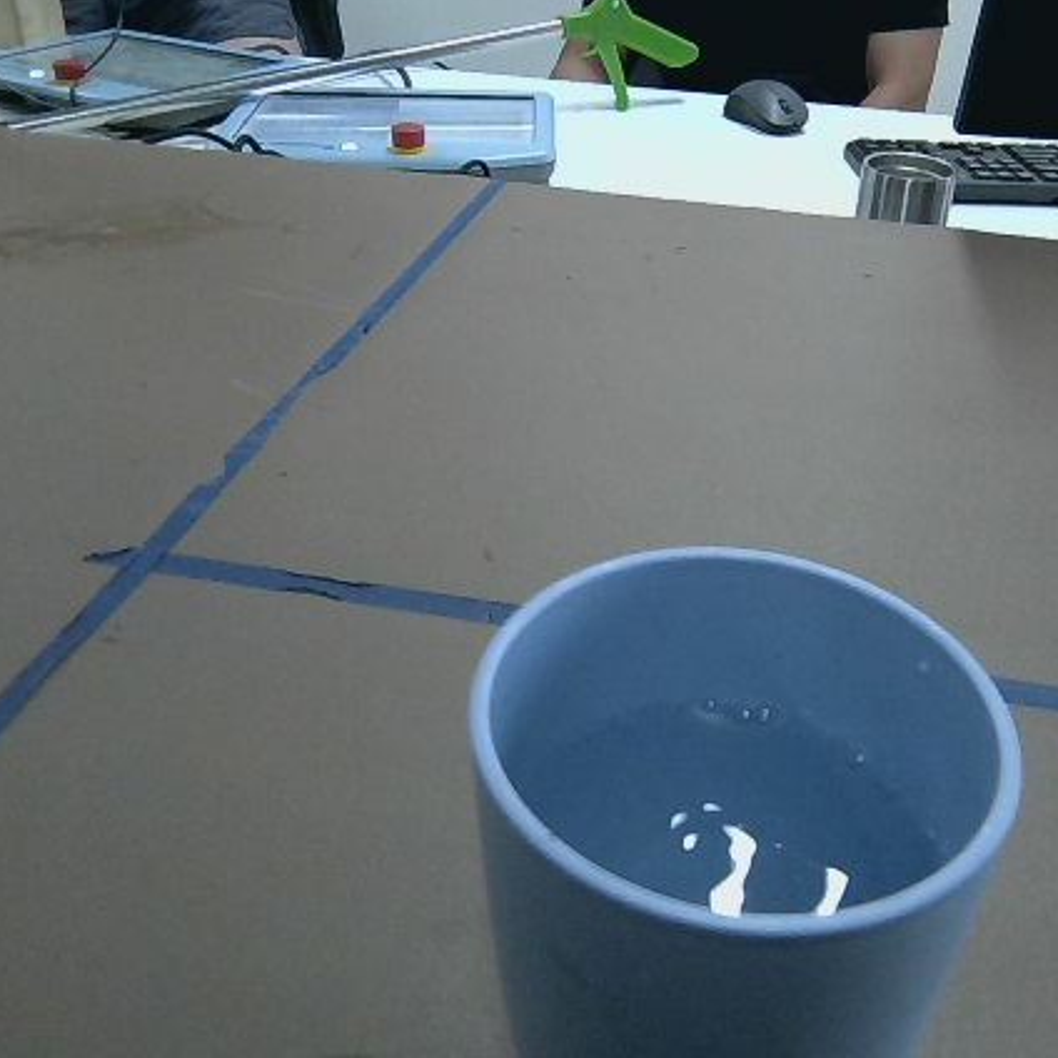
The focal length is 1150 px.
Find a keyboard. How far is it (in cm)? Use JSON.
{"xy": [1011, 173], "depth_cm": 105.4}
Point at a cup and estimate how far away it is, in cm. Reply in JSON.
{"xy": [752, 769], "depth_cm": 20.7}
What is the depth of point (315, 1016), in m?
0.233
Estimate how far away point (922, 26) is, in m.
1.477
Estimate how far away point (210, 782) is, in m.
0.284
